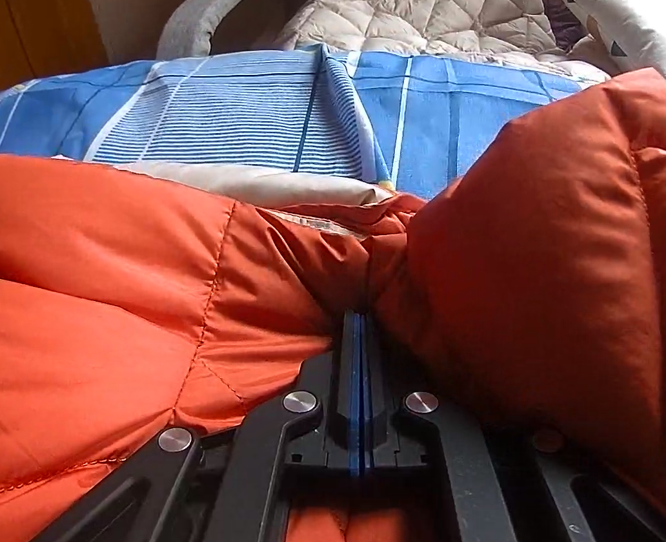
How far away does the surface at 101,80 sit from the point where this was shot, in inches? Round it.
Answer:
11
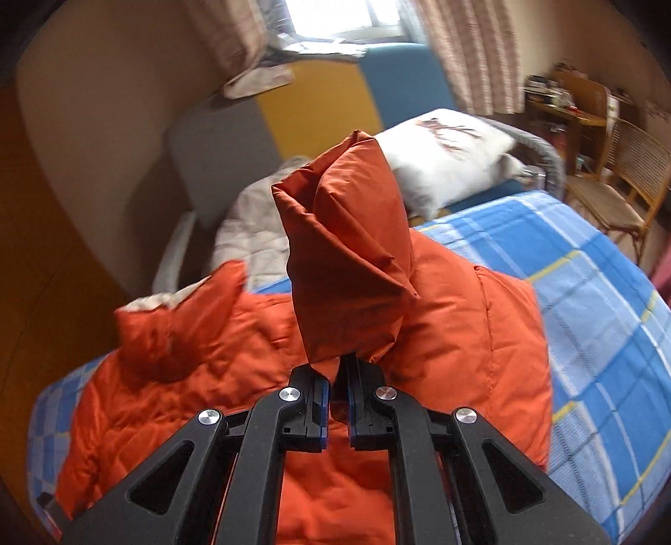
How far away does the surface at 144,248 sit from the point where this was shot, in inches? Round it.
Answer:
49
